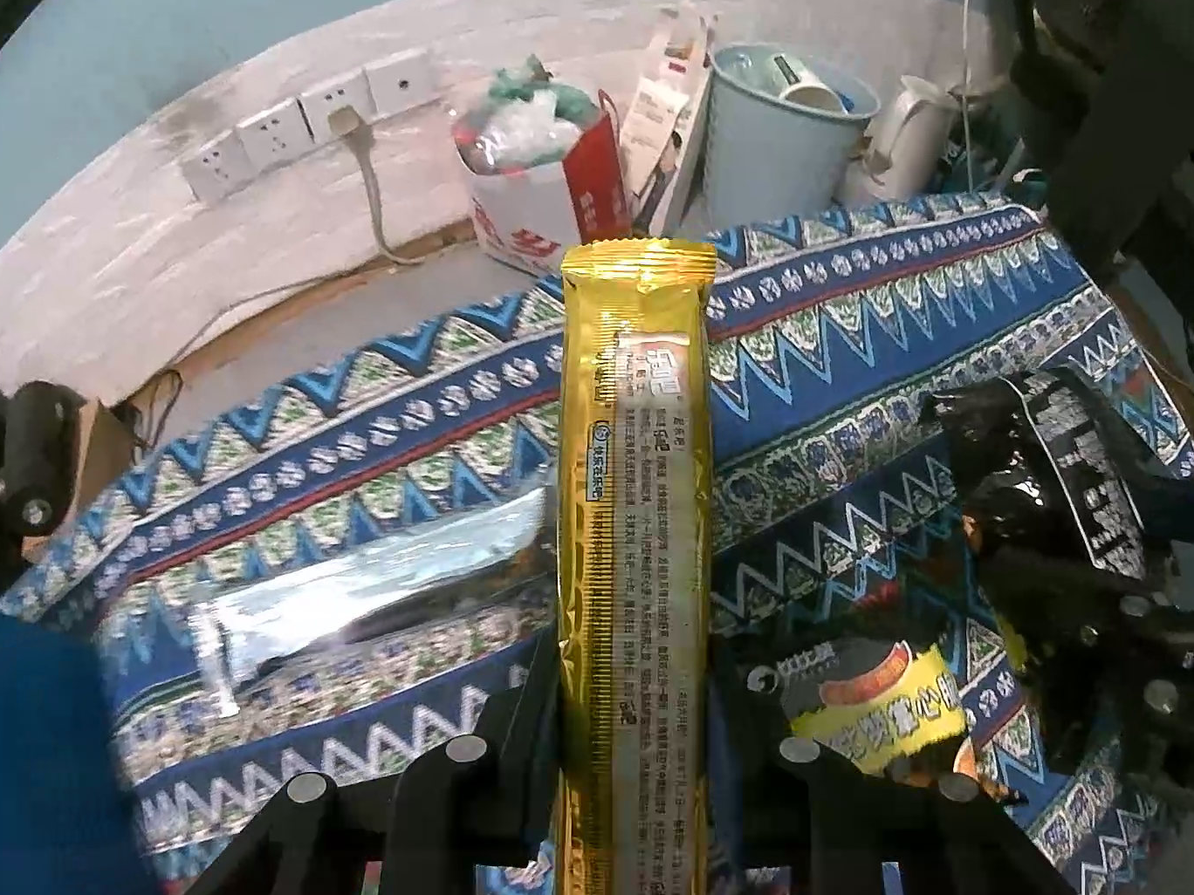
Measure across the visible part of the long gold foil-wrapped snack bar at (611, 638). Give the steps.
True span ≈ 2.8 cm
Edges: (560, 638), (706, 640)
Apparent span = √((706 - 560)² + (640 - 638)²) = 146 px
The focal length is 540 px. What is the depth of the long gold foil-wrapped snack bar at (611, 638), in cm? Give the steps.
Depth = focal length · true span / apparent span = 540 · 2.8 / 146 = 10.4 cm
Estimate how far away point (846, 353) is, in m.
0.209
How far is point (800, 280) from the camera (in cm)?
21.1
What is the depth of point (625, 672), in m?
0.099
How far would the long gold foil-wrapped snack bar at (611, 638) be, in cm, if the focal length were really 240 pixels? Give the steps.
Depth = focal length · true span / apparent span = 240 · 2.8 / 146 = 4.6 cm
